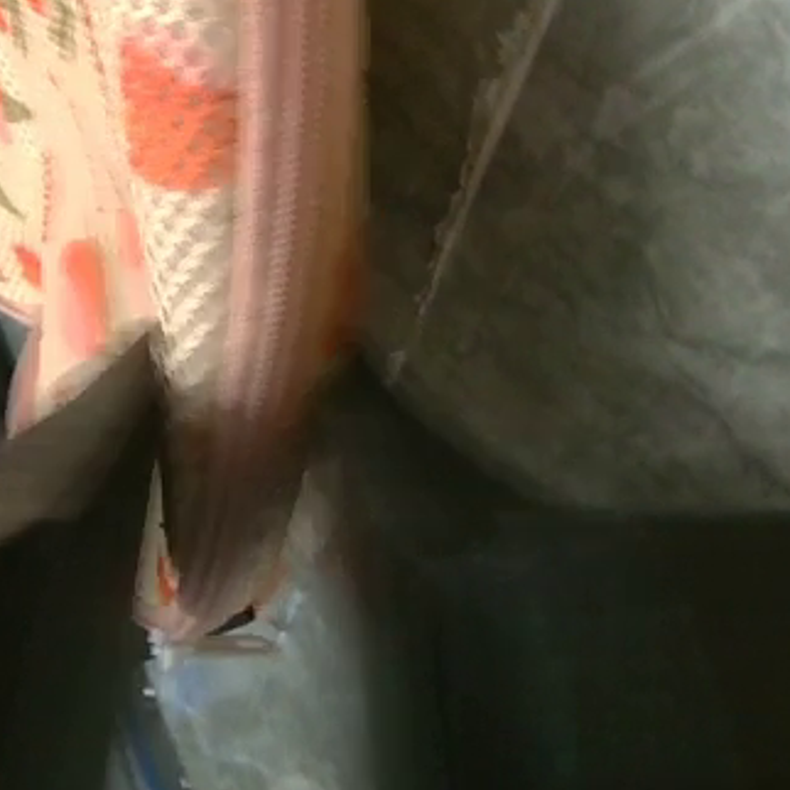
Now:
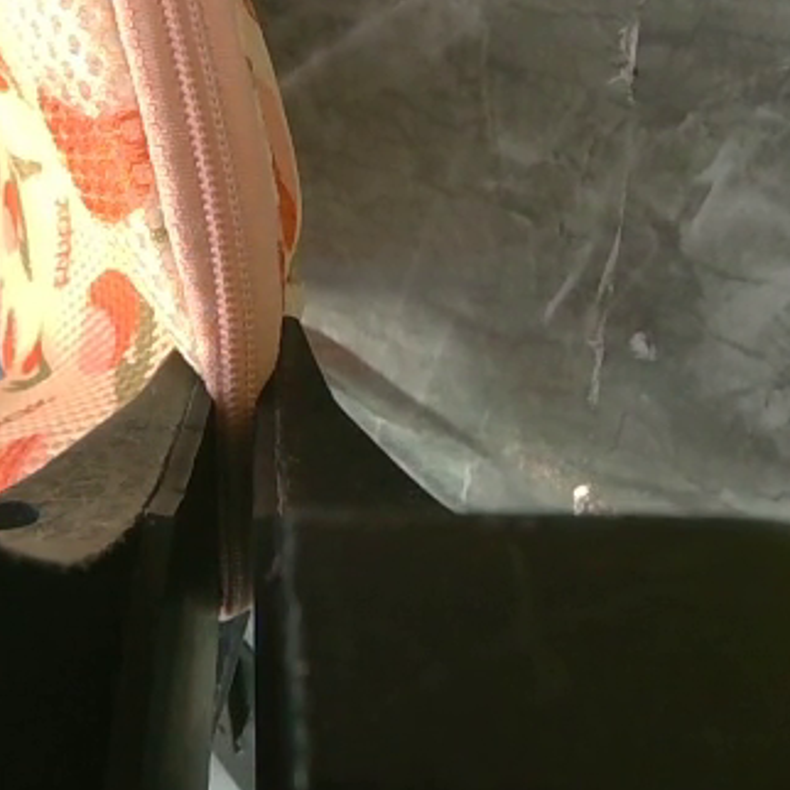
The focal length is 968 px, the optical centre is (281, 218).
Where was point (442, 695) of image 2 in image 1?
on the gripper
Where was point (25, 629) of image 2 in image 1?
on the gripper
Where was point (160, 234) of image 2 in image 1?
moved
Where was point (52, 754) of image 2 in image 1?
on the gripper
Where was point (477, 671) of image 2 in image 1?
on the gripper
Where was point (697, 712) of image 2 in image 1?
on the gripper
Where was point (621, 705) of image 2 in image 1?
on the gripper
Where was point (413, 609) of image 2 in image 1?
on the gripper
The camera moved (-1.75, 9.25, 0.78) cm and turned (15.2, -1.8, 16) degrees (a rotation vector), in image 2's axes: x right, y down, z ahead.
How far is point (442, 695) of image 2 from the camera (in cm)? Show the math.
Same point in image 1: it moves with the camera, so can't triangulate
Estimated depth ≈ 3.0 cm
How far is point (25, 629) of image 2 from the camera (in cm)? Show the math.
Same point in image 1: it moves with the camera, so can't triangulate
Estimated depth ≈ 4.3 cm
